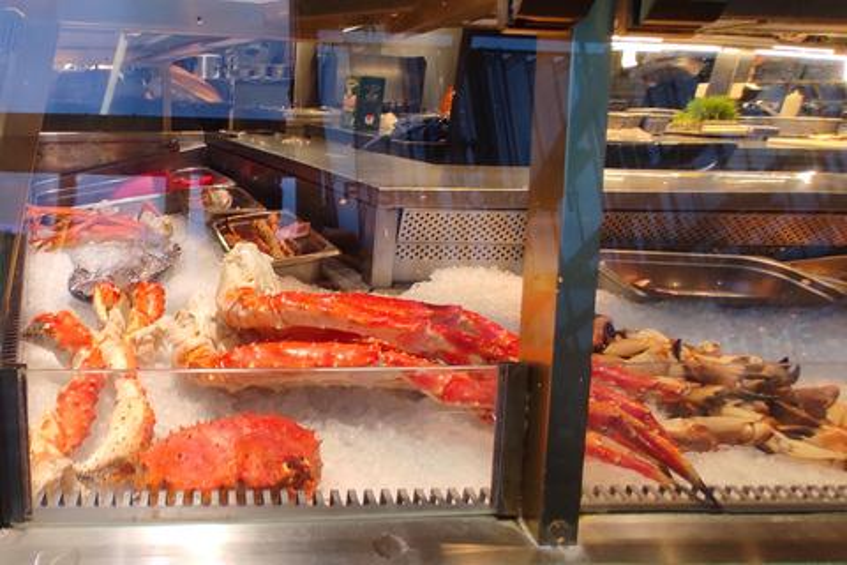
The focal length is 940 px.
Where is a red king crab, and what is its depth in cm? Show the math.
Position in the image: (401, 345)
Edge pixels: (189, 302), (703, 482)
Size in pixels = √((703 - 189)² + (482 - 302)²) = 545 px
Physical size ≈ 63.6 cm
Distance = focal length · physical size / size in pixels = 940 · 63.6 / 545 = 109.7 cm
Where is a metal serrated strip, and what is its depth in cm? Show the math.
Position in the image: (251, 504)
Edge pixels: (32, 511), (491, 504)
Size in pixels = √((491 - 32)² + (511 - 504)²) = 459 px
Physical size ≈ 40.8 cm
Distance = focal length · physical size / size in pixels = 940 · 40.8 / 459 = 83.6 cm
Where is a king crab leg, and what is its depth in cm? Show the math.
Position in the image: (355, 315)
Edge pixels: (221, 283), (514, 350)
Size in pixels = √((514 - 221)² + (350 - 283)²) = 301 px
Physical size ≈ 35.4 cm
Distance = focal length · physical size / size in pixels = 940 · 35.4 / 301 = 110.6 cm
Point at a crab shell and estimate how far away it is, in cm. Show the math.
Position in the image: (233, 456)
Edge pixels: (138, 463), (318, 451)
Size in pixels = √((318 - 138)² + (463 - 451)²) = 180 px
Physical size ≈ 17.0 cm
Distance = focal length · physical size / size in pixels = 940 · 17.0 / 180 = 88.8 cm
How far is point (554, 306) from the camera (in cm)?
79.5
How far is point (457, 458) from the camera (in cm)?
89.8
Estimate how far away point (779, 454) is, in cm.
97.0
